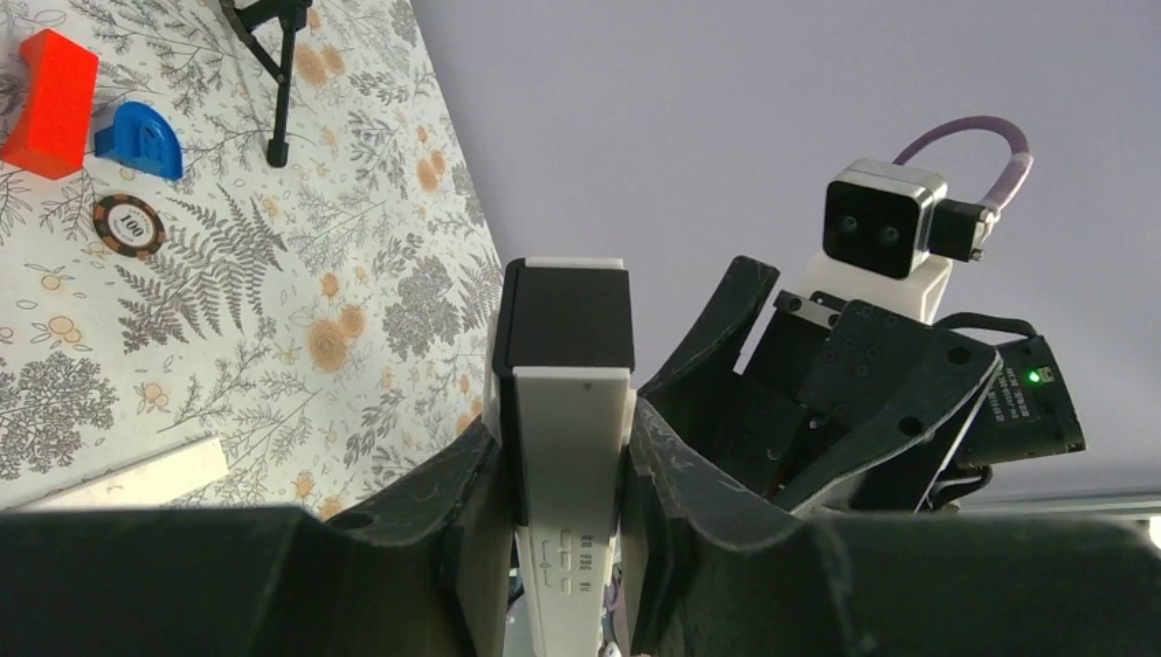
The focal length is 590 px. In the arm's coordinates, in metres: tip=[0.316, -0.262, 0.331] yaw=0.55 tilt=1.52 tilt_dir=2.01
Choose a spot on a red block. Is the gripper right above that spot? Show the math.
Red block: at (45, 143)
Going straight down, the gripper lands: left of the picture
Offset right in the picture ≈ -0.047 m, after correcting for the viewing angle (in raw pixels, the point is right of the landing spot)
Offset up in the picture ≈ 0.187 m
Picture right, in the arm's axes = (cos(yaw), sin(yaw)) = (cos(0.55), sin(0.55)) = (0.853, 0.523)
Picture up, in the arm's axes = (-sin(yaw), cos(yaw)) = (-0.523, 0.853)
Move = offset right × picture right + offset up × picture up = -0.047 × (0.853, 0.523) + 0.187 × (-0.523, 0.853) = (-0.138, 0.135) m
Target = tip + move = (0.316, -0.262) + (-0.138, 0.135) = (0.178, -0.127) m
Distance to move = √((-0.138)² + 0.135²) = 0.193 m
Lined up (within 0.02 m)? 0.193 ≥ 0.02, so no
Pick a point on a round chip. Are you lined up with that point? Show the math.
Round chip: at (126, 222)
Going straight down, the gripper lands: left of the picture
Offset right in the picture ≈ 0.010 m
Offset up in the picture ≈ 0.188 m
Picture right, in the arm's axes = (cos(yaw), sin(yaw)) = (cos(0.55), sin(0.55)) = (0.853, 0.523)
Picture up, in the arm's axes = (-sin(yaw), cos(yaw)) = (-0.523, 0.853)
Move = offset right × picture right + offset up × picture up = 0.010 × (0.853, 0.523) + 0.188 × (-0.523, 0.853) = (-0.090, 0.166) m
Target = tip + move = (0.316, -0.262) + (-0.090, 0.166) = (0.226, -0.096) m
Distance to move = √((-0.090)² + 0.166²) = 0.189 m
Lined up (within 0.02 m)? 0.189 ≥ 0.02, so no
